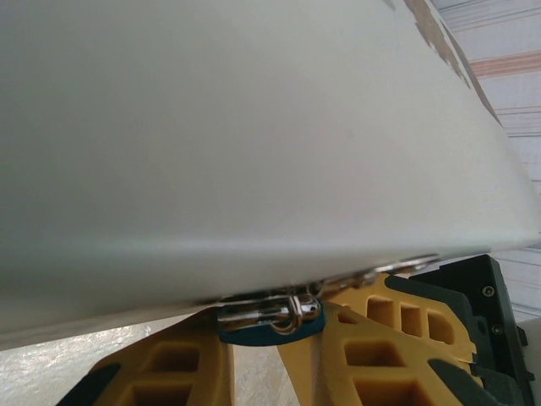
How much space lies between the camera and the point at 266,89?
62mm

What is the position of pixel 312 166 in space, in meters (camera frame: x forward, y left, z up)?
(0.062, -0.009, 0.007)

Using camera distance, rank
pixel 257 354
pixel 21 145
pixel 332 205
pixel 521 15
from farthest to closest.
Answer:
pixel 521 15 → pixel 257 354 → pixel 332 205 → pixel 21 145

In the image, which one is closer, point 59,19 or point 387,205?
point 59,19

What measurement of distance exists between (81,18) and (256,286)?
52 millimetres

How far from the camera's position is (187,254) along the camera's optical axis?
4.6 centimetres

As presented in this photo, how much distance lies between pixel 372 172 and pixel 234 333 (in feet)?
0.15

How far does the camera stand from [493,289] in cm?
14.0

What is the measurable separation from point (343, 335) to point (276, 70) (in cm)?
5.8

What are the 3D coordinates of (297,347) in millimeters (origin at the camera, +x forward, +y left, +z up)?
(104, -10, -46)

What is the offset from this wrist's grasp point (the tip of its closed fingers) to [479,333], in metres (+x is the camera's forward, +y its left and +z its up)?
(0.034, -0.083, -0.018)

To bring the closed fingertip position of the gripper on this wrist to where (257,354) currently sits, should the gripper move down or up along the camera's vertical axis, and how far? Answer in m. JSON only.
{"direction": "down", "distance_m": 0.097}

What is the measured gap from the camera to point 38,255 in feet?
0.12

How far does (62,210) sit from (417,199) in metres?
0.07

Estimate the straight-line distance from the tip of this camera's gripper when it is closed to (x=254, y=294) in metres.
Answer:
0.03

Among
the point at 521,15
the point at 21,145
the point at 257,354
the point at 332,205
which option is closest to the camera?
the point at 21,145

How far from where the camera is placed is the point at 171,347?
71 mm

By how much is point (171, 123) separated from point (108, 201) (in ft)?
0.05

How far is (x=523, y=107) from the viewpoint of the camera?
1.765 feet

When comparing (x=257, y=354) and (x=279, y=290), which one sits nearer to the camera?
(x=279, y=290)

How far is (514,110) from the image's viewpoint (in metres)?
0.55

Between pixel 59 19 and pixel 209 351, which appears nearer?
pixel 59 19

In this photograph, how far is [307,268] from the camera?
0.06 metres

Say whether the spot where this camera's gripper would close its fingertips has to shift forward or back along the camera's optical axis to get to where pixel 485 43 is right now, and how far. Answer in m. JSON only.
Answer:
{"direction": "forward", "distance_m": 0.472}

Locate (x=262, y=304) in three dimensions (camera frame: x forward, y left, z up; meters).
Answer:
(0.069, 0.001, -0.022)

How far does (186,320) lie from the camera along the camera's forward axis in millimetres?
82

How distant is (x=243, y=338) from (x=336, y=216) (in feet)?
0.11
